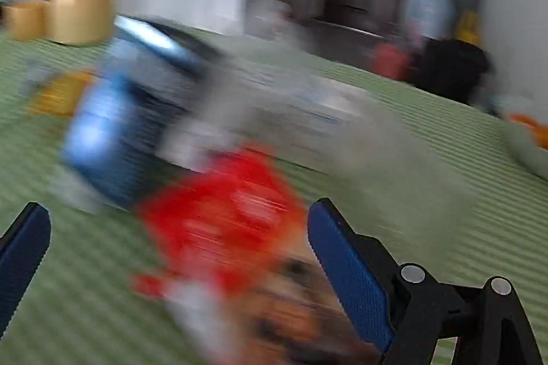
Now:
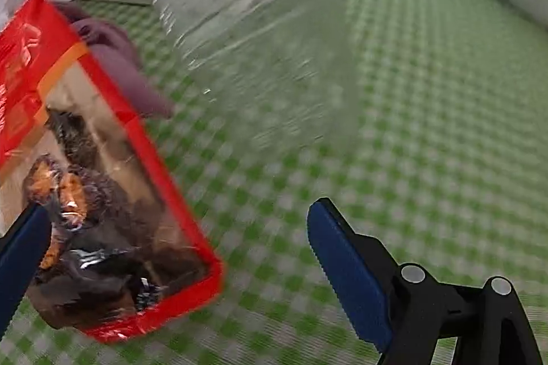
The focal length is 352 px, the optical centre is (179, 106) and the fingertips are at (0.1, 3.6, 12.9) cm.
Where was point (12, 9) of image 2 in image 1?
[208, 154]
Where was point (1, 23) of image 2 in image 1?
[189, 161]
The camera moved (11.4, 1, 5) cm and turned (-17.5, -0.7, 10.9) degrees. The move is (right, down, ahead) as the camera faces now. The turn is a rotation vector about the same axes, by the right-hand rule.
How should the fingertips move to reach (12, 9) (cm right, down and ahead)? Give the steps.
Same point in image 1: (208, 154)
Lens distortion: too large to triangulate
Estimated depth ≈ 17.5 cm
Right of the camera ≈ -9.3 cm
Down from the camera ≈ -5.4 cm
From the fingertips = (right, down, depth) − fingertips = (-9.3, -5.4, 17.5) − (0.1, 3.6, 12.9) = (-9.4, -9.0, 4.6) cm
Would closing now pinch that exact spot? no
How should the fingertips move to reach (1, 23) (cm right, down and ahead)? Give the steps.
Same point in image 1: (189, 161)
Lens distortion: too large to triangulate
Estimated depth ≈ 17.8 cm
Right of the camera ≈ -10.2 cm
Down from the camera ≈ -4.7 cm
From the fingertips = (right, down, depth) − fingertips = (-10.2, -4.7, 17.8) − (0.1, 3.6, 12.9) = (-10.3, -8.3, 4.9) cm
Would closing now pinch that exact spot? no
